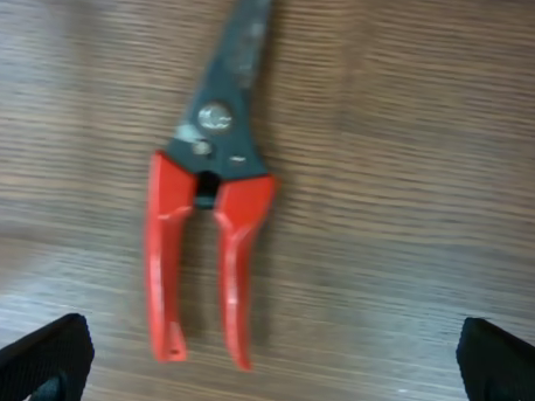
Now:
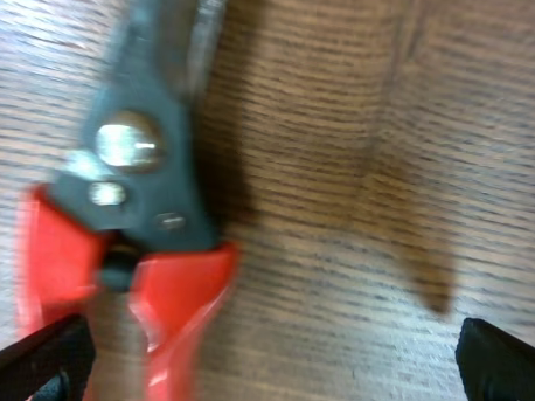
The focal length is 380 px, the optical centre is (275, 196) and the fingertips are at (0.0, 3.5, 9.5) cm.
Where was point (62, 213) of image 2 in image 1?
[174, 163]
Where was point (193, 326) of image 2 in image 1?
[247, 227]
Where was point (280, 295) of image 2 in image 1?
[296, 214]
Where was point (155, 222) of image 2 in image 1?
[229, 162]
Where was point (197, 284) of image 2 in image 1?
[253, 197]
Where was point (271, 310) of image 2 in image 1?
[291, 225]
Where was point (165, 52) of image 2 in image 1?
[233, 67]
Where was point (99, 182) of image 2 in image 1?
[197, 142]
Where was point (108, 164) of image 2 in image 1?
[204, 129]
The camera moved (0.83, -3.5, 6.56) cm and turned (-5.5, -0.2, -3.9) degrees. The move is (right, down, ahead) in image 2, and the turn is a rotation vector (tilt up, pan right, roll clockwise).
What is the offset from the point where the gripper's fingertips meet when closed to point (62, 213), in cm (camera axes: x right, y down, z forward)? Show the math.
In image 1: (174, 163)
Lens distortion: small
With the camera's turn undone = (174, 163) rotated by (5.5, 0.2, 3.9) degrees = (178, 119)
Shift in x = 178 - 62 = 116 px
Pixels from centre = 178 - 275 = -97 px
Depth = (focal length * move right - pixels from centre * move ahead) / shift = (380 * 0.83 - (-97) * 6.56) / 116 = (315.4 - (-636.32)) / 116 = 951.72 / 116 = 8.2 cm
Right of the camera = (x - centre x) * depth / focal length = (62 - 275) * 8.2 / 380 = -4.6 cm
Down from the camera = (y - centre y) * depth / focal length = (213 - 196) * 8.2 / 380 = 0.4 cm
Offset = (right, down, depth) - fingertips = (-4.6, 0.4, 8.2) - (0.0, 3.5, 9.5) = (-4.6, -3.1, -1.3) cm
Between the fingers? no
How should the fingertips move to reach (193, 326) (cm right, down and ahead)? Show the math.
In image 1: (247, 227)
Lens distortion: small
With the camera's turn undone = (247, 227) rotated by (5.5, 0.2, 3.9) degrees = (248, 189)
Shift in y = 189 - 326 = -137 px
Pixels from centre = 189 - 196 = -7 px
Depth = (focal length * move down - pixels from centre * move ahead) / shift = (380 * (-3.5) - (-7) * 6.56) / (-137) = (-1330 - (-45.92)) / (-137) = -1284.08 / (-137) = 9.4 cm
Right of the camera = (x - centre x) * depth / focal length = (193 - 275) * 9.4 / 380 = -2.0 cm
Down from the camera = (y - centre y) * depth / focal length = (326 - 196) * 9.4 / 380 = 3.2 cm
Offset = (right, down, depth) - fingertips = (-2.0, 3.2, 9.4) - (0.0, 3.5, 9.5) = (-2.0, -0.3, -0.1) cm
Between the fingers? maybe
